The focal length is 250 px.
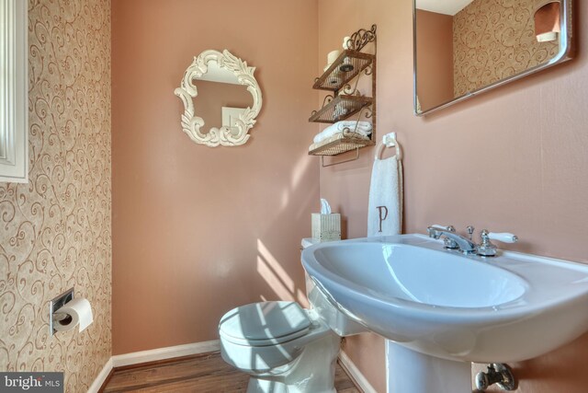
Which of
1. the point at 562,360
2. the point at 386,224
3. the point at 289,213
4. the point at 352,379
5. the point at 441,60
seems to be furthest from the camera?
the point at 289,213

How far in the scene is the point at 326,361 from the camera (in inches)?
51.6

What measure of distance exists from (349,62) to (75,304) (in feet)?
5.59

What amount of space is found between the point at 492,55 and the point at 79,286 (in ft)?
6.09

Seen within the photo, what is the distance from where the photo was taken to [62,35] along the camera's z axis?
1.08 m

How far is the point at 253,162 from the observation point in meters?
1.83

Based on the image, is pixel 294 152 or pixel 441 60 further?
pixel 294 152

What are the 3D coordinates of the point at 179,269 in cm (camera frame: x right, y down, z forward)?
(-76, 48, 169)

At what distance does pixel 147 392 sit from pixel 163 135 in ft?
4.95

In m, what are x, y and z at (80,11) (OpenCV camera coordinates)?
(-1.03, -0.89, 1.22)

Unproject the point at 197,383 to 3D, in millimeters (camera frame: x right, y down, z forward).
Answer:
(-563, 1083, 1472)

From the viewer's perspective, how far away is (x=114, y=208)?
160 cm

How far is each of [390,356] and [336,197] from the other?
1.13 meters

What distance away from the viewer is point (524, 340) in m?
0.37

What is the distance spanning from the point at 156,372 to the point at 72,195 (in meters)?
1.18

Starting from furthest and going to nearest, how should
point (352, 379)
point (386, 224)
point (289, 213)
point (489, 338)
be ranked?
point (289, 213)
point (352, 379)
point (386, 224)
point (489, 338)

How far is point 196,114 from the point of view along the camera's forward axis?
1.71 metres

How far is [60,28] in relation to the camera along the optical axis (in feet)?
3.47

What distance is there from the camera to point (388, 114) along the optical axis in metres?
1.19

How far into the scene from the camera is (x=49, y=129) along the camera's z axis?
99 centimetres

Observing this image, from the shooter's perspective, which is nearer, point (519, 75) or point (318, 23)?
point (519, 75)

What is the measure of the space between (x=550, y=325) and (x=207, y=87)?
1.91m

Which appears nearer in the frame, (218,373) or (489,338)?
(489,338)
